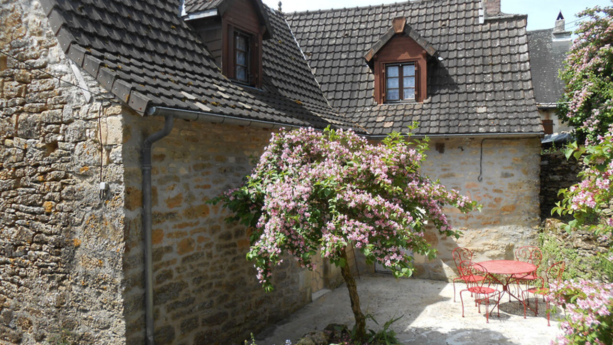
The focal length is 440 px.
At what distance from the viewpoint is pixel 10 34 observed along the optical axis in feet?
17.2

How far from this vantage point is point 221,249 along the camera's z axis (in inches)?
238

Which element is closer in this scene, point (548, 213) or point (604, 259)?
point (604, 259)

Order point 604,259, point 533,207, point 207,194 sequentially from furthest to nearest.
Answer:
point 533,207, point 604,259, point 207,194

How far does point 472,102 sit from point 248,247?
19.2 feet

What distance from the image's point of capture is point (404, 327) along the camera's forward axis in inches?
266

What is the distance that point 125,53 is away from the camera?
532 cm

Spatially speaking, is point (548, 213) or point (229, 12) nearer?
point (229, 12)

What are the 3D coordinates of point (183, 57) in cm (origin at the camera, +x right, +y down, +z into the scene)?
(-176, -164, 634)

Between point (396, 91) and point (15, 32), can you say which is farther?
point (396, 91)

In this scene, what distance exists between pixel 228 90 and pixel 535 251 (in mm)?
6638

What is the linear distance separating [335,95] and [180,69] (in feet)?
16.8

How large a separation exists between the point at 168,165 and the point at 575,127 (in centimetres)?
902

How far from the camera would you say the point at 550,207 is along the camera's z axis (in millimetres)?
9758

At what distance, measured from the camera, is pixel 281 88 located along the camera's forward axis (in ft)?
28.6

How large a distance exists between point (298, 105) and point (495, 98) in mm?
4204

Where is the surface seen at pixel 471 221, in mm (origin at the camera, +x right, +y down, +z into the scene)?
(3445, 1025, 9273)

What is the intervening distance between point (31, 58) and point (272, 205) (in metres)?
3.26

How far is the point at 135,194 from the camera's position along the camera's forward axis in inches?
187

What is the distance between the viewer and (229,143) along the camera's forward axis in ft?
20.4

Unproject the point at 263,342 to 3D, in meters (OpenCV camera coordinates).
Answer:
(-0.60, 2.39, 6.23)

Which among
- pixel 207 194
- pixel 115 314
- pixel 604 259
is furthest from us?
pixel 604 259

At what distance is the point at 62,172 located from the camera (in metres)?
4.98
